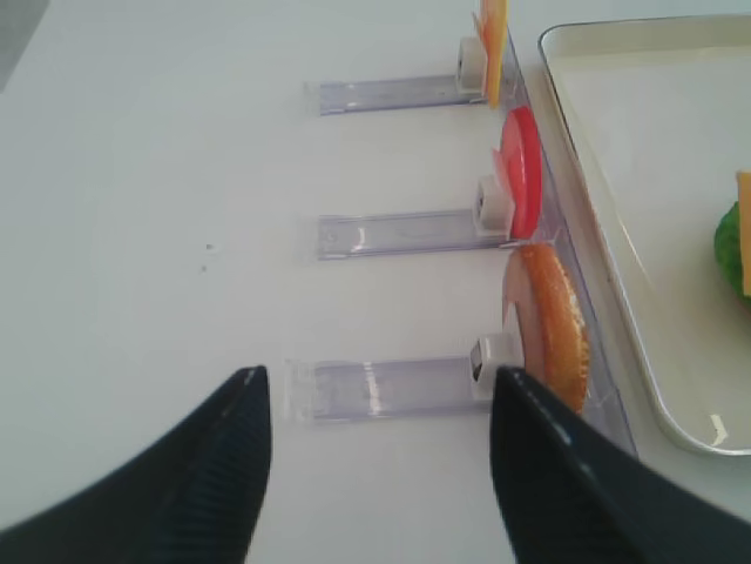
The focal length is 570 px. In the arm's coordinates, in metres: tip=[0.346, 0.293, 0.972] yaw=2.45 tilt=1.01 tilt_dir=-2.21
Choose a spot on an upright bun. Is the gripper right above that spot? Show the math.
Upright bun: at (552, 323)
Where the gripper would land: (415, 556)
Error right in the picture: about 0.066 m
Error up in the picture: about 0.071 m
Picture right, in the arm's axes = (cos(yaw), sin(yaw)) = (cos(2.45), sin(2.45)) = (-0.770, 0.638)
Picture up, in the arm's axes = (-sin(yaw), cos(yaw)) = (-0.638, -0.770)
Move = error right * picture right + error up * picture up = 0.066 * (-0.770, 0.638) + 0.071 * (-0.638, -0.770) = (-0.096, -0.013) m
Goal = tip + move = (0.346, 0.293) + (-0.096, -0.013) = (0.250, 0.280) m
Length of the move = sqrt((-0.096)^2 + (-0.013)^2) = 0.097 m
Lined up (within 0.02 m)? 0.097 >= 0.02, so no
